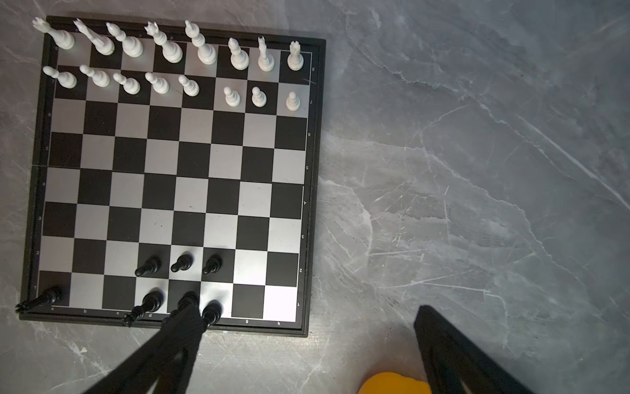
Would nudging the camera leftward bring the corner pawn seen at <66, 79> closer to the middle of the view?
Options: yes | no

yes

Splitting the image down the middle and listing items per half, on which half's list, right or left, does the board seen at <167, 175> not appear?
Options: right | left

right

